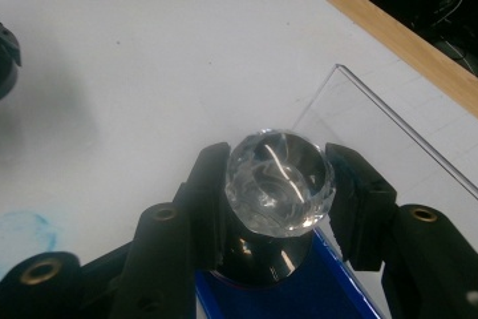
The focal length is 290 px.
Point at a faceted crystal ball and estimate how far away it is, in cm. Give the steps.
Pixel: (279, 189)
Edge pixels: (280, 130), (280, 237)
Span in the image = 237 - 130 = 107 px
True span ~ 3.5 cm
Depth = focal length * true span / span in the image = 290 * 3.5 / 107 = 9.5 cm
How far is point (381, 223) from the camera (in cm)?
7.7
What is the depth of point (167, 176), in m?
0.21
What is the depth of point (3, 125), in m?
0.22
